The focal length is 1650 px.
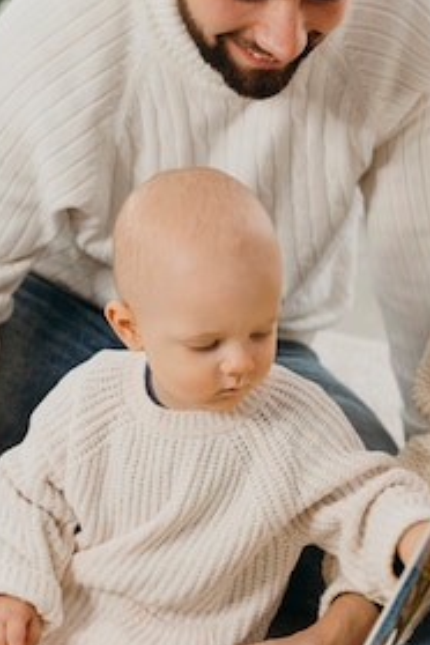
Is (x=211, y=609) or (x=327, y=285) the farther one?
(x=327, y=285)

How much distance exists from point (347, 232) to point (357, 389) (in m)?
0.46

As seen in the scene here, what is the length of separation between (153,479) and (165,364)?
132mm

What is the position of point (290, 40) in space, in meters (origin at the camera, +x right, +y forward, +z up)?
(0.07, 1.54, 0.26)

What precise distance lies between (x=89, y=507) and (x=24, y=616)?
12 centimetres

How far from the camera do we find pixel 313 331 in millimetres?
1894

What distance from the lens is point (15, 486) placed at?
1.57 meters

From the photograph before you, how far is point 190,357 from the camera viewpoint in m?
1.45

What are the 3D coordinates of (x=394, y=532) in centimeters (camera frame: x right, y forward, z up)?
(16, 149, -19)

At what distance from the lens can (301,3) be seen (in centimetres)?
153

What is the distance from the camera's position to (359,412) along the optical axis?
183 centimetres

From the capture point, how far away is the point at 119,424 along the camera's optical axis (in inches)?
61.1

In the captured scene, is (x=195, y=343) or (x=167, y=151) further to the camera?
(x=167, y=151)

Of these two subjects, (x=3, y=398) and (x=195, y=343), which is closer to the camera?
(x=195, y=343)

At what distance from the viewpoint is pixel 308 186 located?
69.7 inches

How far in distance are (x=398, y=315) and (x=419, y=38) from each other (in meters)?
0.32

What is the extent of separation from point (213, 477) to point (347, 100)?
18.1 inches

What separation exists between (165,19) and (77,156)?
0.54 feet

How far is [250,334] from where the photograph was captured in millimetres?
1453

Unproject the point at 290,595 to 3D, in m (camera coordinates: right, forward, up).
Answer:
(0.08, 1.79, -0.29)

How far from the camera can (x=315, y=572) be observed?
175 centimetres
